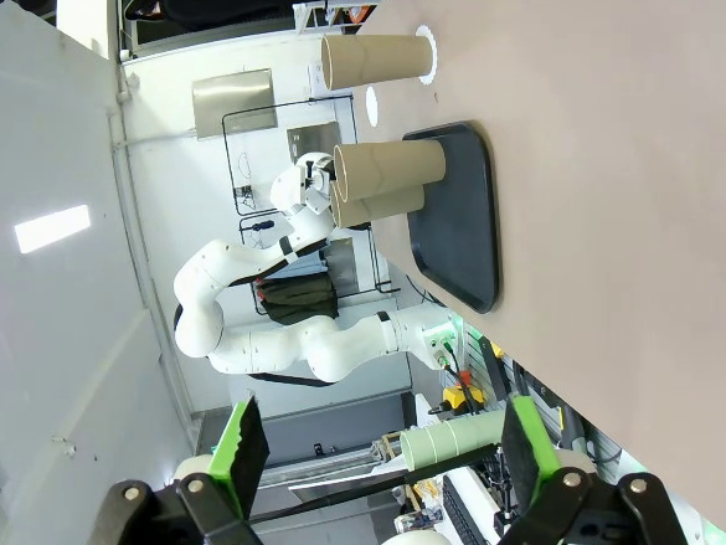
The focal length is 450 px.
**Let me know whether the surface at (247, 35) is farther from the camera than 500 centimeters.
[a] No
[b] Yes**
[a]

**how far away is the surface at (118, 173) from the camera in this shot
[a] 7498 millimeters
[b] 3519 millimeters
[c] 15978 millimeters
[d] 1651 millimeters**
[b]

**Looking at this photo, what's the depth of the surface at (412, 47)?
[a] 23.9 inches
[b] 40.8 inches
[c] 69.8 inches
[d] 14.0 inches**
[a]

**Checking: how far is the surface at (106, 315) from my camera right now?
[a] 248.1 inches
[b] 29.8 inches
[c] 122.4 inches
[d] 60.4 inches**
[c]

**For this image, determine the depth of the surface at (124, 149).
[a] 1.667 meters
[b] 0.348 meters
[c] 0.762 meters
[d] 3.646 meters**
[d]

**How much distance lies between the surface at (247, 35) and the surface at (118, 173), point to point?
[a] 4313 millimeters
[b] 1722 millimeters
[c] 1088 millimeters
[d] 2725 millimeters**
[b]

